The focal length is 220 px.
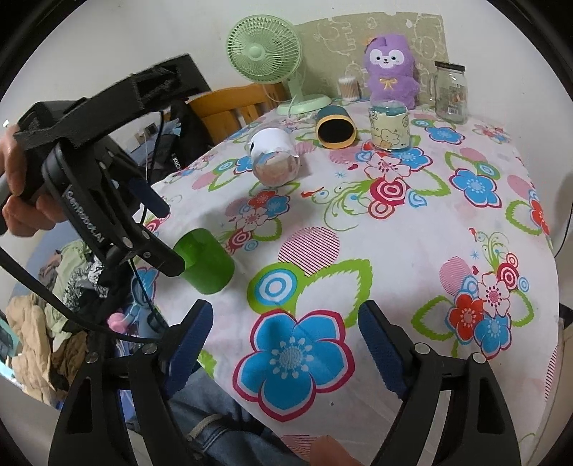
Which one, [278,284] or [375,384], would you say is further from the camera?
[278,284]

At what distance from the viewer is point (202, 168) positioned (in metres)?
0.451

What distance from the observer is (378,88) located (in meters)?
0.408

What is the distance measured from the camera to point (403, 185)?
234 mm

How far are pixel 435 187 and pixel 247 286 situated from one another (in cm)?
24.5

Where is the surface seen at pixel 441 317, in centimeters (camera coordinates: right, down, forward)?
(11.9, 5.5, 12.9)

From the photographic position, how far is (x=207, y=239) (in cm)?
19.4

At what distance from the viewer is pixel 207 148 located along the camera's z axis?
106.0cm

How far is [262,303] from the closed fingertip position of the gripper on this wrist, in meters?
0.062

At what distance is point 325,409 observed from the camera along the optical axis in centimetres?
11.5

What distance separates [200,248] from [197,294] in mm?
57

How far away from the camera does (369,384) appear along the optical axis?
0.389 ft

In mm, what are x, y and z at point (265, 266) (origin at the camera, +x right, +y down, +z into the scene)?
(-18, 21, 214)

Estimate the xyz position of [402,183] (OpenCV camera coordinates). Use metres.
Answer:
(0.145, -0.075, 0.237)

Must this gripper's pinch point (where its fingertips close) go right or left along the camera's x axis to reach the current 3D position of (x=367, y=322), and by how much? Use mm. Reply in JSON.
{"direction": "right", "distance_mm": 40}

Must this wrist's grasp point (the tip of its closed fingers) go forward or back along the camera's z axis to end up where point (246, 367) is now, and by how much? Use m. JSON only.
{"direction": "forward", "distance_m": 0.021}

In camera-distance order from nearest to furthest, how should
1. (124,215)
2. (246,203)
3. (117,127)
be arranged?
(117,127) → (124,215) → (246,203)

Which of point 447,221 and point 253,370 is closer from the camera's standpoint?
point 253,370

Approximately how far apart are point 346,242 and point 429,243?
83 mm

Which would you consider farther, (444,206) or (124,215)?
(444,206)

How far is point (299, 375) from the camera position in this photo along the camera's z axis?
137mm

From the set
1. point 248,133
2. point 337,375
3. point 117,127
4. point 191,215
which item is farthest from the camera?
point 248,133

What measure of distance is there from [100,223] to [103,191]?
3.5cm

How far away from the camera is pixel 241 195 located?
31.8cm

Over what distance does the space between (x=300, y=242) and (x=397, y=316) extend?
118mm

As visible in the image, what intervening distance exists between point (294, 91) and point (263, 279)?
0.602m

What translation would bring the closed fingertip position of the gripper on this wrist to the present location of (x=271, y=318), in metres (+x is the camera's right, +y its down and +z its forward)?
(-0.012, 0.024, 0.045)
